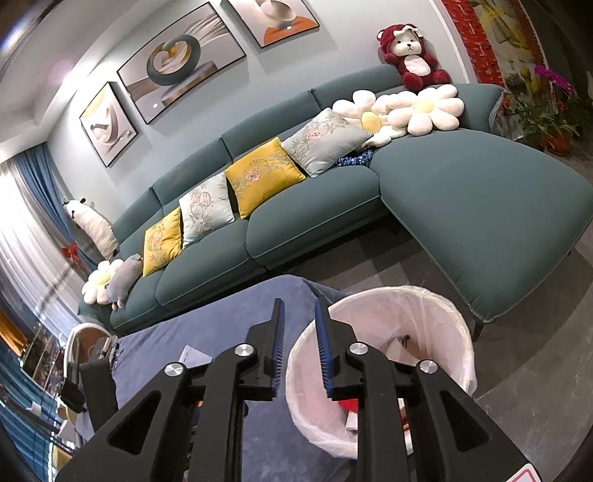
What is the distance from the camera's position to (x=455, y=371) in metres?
0.225

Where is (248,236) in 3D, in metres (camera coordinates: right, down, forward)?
(-0.249, -0.061, 1.126)

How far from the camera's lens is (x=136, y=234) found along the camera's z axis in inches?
65.67

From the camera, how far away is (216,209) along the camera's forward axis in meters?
1.335

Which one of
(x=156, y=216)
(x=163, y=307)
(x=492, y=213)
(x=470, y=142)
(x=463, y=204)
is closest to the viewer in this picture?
(x=492, y=213)

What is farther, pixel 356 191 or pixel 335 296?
pixel 356 191

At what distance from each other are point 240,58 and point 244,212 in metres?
1.197

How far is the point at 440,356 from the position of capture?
0.301m

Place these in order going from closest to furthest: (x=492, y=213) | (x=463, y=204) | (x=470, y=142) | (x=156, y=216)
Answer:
(x=492, y=213)
(x=463, y=204)
(x=470, y=142)
(x=156, y=216)

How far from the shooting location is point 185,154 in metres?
1.547

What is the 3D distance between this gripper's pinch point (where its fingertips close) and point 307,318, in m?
0.371

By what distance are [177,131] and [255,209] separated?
1005 mm

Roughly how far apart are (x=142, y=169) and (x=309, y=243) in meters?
1.612

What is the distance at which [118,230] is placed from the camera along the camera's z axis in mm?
1707

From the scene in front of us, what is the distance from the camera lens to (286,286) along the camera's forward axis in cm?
59.6

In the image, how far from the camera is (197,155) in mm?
1503

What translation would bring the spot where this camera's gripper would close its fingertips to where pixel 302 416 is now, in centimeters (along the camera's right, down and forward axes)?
(0.4, 16.8, 9.7)

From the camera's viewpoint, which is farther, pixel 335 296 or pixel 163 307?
pixel 163 307

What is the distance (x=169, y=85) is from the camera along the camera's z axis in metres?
1.231

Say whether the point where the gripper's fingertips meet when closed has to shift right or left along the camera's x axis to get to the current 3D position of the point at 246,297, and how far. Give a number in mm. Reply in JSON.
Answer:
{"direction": "left", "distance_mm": 150}

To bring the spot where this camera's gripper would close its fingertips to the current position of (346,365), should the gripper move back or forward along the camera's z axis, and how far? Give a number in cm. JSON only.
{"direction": "back", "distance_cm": 5.5}

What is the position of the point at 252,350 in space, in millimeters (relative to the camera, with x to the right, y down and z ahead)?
(-17, 38, 79)

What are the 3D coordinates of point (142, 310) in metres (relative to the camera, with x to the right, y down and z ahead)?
(-1.027, 0.406, 1.229)

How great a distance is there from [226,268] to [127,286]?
957 mm

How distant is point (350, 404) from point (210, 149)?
66.81 inches

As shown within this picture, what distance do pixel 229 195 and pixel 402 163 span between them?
1.051 metres

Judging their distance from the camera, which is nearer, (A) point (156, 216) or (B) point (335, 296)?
(B) point (335, 296)
